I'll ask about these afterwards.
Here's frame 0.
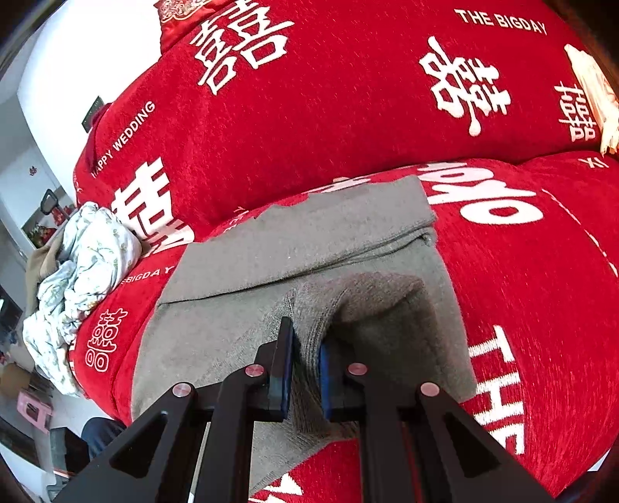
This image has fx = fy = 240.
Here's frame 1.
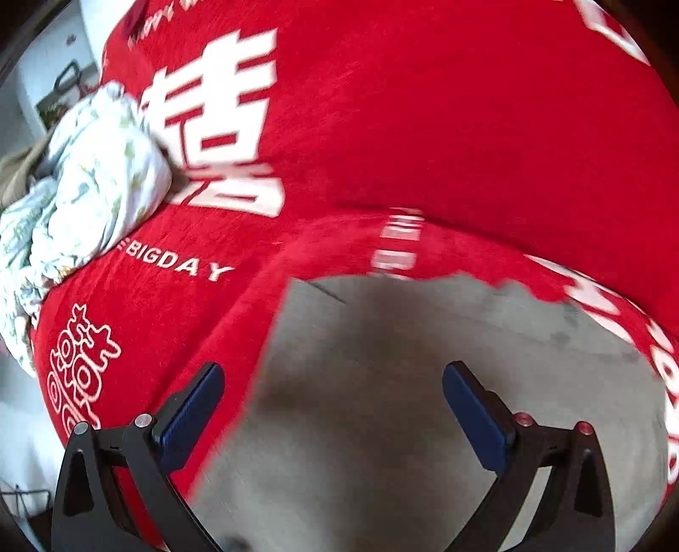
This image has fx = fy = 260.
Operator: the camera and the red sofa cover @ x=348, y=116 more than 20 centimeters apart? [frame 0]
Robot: Yes.
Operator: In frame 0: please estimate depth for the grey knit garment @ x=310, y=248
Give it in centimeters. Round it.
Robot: Approx. 29 centimeters.
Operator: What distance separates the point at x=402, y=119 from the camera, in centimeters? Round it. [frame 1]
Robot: Approx. 20 centimeters.
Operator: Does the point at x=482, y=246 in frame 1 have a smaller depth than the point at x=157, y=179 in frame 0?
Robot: Yes.
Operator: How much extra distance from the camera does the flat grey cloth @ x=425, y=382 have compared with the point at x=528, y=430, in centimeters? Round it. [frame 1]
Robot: Approx. 10 centimeters.
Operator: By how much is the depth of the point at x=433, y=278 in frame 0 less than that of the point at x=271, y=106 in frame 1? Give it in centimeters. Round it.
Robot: 7 centimeters.
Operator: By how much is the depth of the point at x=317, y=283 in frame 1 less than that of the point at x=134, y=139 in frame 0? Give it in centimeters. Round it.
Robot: 29 centimeters.
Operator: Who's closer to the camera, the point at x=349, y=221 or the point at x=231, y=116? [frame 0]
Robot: The point at x=349, y=221.
